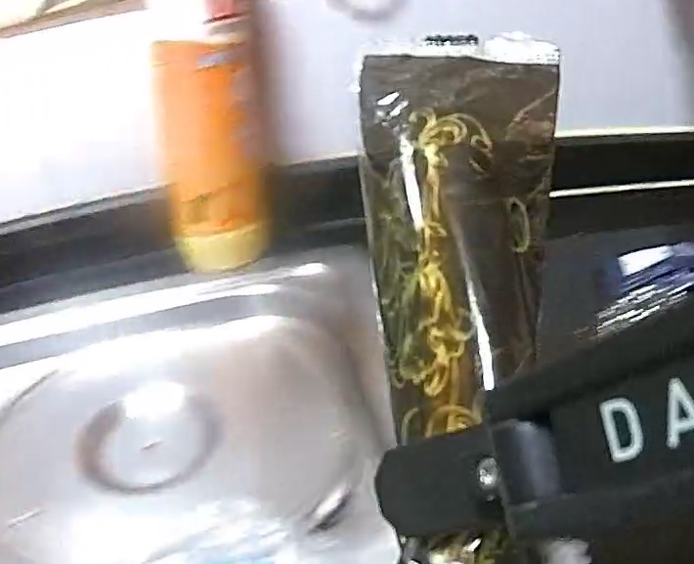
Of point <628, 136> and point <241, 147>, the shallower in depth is point <241, 147>.
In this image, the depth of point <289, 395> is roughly 36.9 cm.
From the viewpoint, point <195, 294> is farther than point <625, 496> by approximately 36.6 cm.
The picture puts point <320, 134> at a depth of 48.7 cm.
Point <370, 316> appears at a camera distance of 39.4 cm.
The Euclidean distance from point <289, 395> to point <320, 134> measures 19.7 cm.
